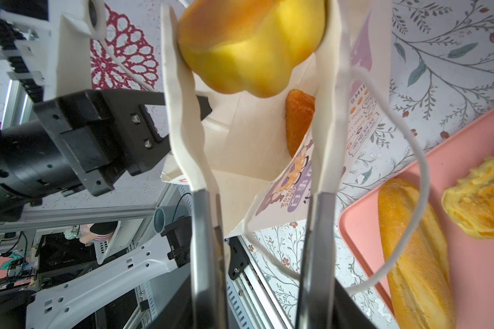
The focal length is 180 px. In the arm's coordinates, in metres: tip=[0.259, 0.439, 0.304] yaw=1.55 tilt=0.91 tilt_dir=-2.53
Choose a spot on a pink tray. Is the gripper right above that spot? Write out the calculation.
Pink tray: pixel (476, 292)
Where the gripper would land: (358, 222)
Gap right in the picture ~ 0.126 m
Gap up in the picture ~ -0.073 m
Picture right, in the arm's axes = (cos(yaw), sin(yaw)) = (cos(1.55), sin(1.55)) = (0.021, 1.000)
Picture up, in the arm's axes = (-sin(yaw), cos(yaw)) = (-1.000, 0.021)
Move = gap right * picture right + gap up * picture up = 0.126 * (0.021, 1.000) + (-0.073) * (-1.000, 0.021) = (0.076, 0.124) m
Target = tip + move = (0.259, 0.439) + (0.076, 0.124) = (0.335, 0.563) m
Distance to move = sqrt(0.076**2 + 0.124**2) = 0.145 m
Lined up (within 0.02 m)? 0.145 >= 0.02, so no
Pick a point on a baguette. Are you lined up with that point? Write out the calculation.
Baguette: pixel (420, 275)
Where the gripper would land: (358, 222)
Gap right in the picture ~ 0.071 m
Gap up in the picture ~ -0.052 m
Picture right, in the arm's axes = (cos(yaw), sin(yaw)) = (cos(1.55), sin(1.55)) = (0.021, 1.000)
Picture up, in the arm's axes = (-sin(yaw), cos(yaw)) = (-1.000, 0.021)
Move = gap right * picture right + gap up * picture up = 0.071 * (0.021, 1.000) + (-0.052) * (-1.000, 0.021) = (0.053, 0.070) m
Target = tip + move = (0.259, 0.439) + (0.053, 0.070) = (0.312, 0.509) m
Distance to move = sqrt(0.053**2 + 0.070**2) = 0.088 m
Lined up (within 0.02 m)? 0.088 >= 0.02, so no
